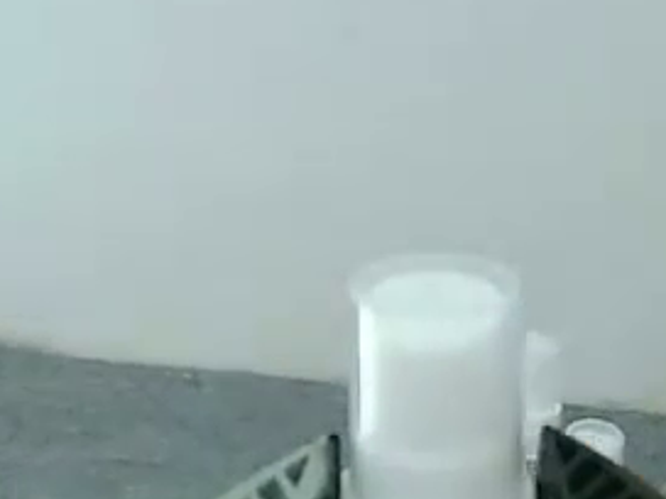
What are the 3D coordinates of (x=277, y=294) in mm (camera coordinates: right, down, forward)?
(-31, 26, 632)

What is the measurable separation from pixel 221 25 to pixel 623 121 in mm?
202

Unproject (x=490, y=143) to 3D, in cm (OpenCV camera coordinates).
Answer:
(8.0, -5.4, 56.2)

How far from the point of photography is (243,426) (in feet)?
1.795

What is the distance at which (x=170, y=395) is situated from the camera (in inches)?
21.95

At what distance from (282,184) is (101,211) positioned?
98 millimetres

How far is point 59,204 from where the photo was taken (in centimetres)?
60.4

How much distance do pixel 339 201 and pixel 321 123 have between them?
4.5 centimetres

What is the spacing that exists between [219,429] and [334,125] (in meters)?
0.160

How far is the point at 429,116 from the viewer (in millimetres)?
555

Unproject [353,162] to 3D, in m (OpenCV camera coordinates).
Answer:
(0.011, -0.045, 0.575)

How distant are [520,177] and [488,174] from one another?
0.057 ft

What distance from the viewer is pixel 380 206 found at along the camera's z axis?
0.585 m

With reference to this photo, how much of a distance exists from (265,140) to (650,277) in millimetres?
224

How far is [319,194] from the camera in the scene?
0.588 metres

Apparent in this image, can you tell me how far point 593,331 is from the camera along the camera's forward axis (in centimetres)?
62.7

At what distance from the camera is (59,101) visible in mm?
564

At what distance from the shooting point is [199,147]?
583 mm
